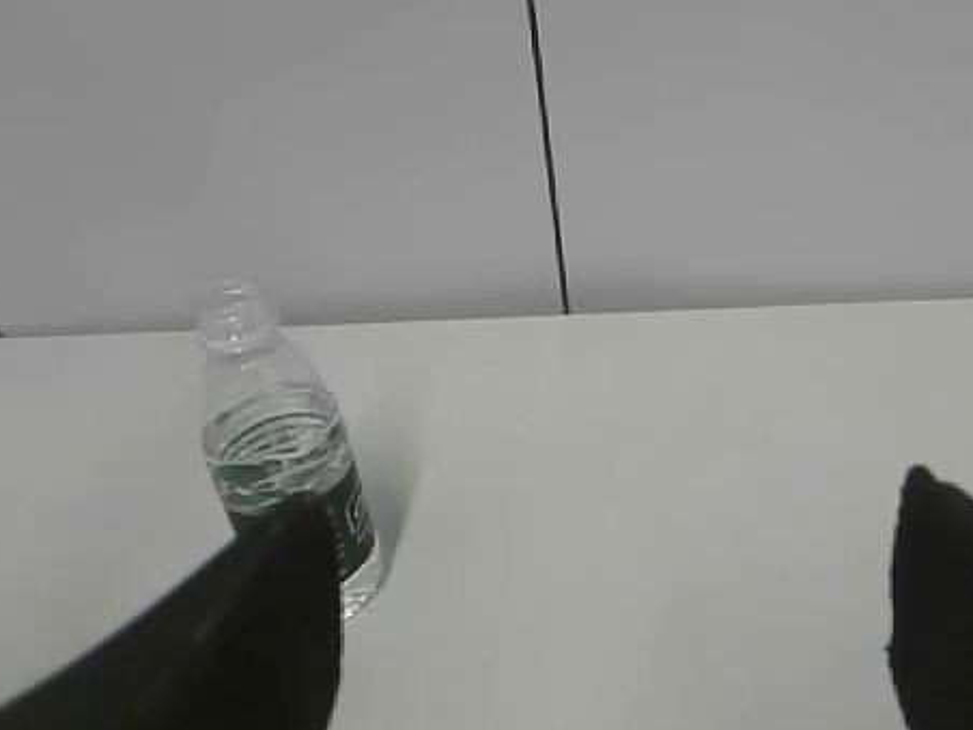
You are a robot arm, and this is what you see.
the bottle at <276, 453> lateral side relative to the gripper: left
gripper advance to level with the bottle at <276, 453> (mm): 295
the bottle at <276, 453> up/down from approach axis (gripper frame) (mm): down by 168
